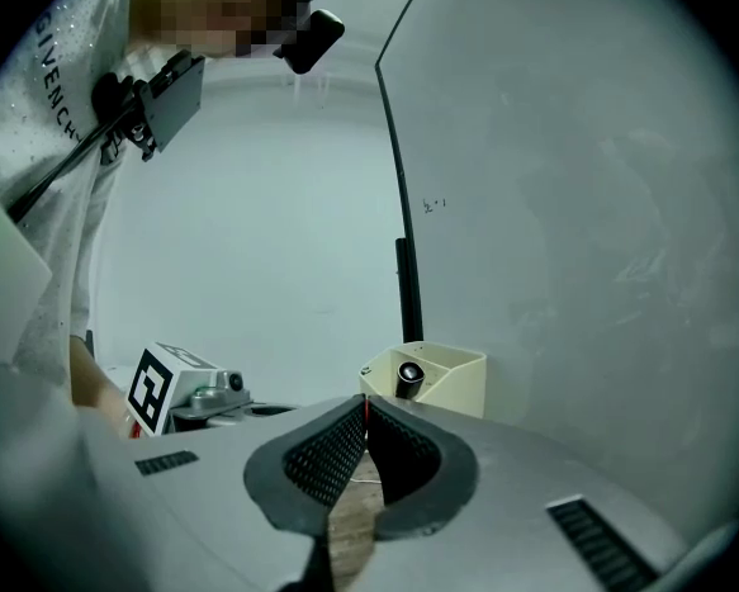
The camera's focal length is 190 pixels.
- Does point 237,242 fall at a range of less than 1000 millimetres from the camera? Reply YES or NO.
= YES
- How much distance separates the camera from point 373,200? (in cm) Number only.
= 85.2
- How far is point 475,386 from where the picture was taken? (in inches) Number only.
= 6.4
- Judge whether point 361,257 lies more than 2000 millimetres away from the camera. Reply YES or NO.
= NO
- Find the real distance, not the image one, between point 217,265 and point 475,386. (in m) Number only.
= 0.867
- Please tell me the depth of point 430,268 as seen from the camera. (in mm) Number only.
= 262
